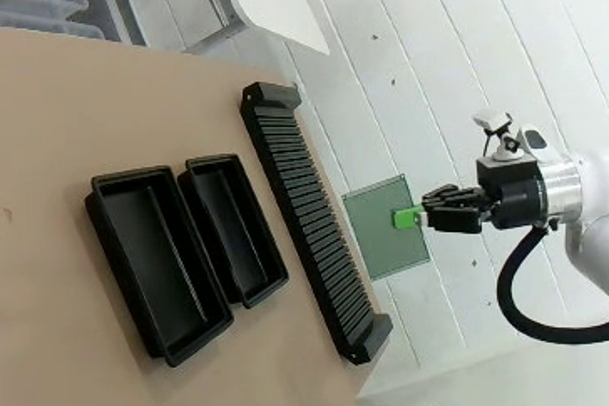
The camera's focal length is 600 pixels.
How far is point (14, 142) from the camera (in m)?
0.496
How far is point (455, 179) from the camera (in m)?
2.061
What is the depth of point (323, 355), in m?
0.903
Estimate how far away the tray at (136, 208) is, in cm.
59.1
